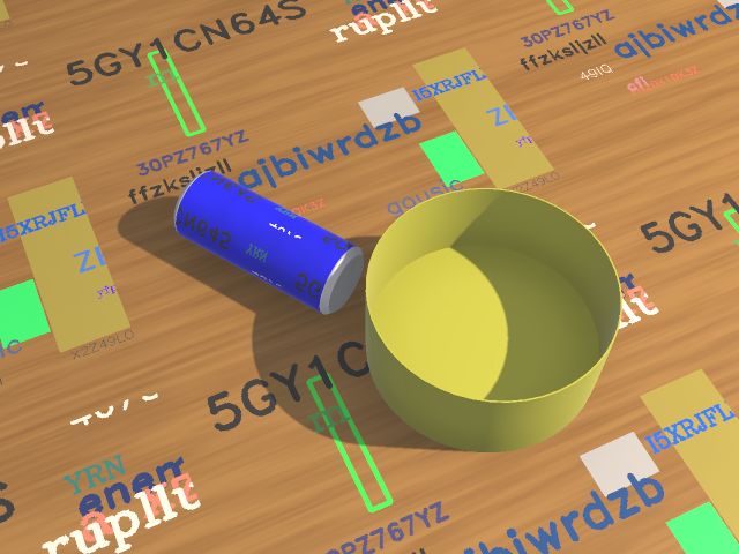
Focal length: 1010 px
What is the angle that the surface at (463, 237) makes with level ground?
Roughly 89 degrees
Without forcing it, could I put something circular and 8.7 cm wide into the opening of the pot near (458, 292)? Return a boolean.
True
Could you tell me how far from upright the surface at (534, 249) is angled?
Roughly 1 degree
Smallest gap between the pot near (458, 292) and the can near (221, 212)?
Roughly 1.6 cm
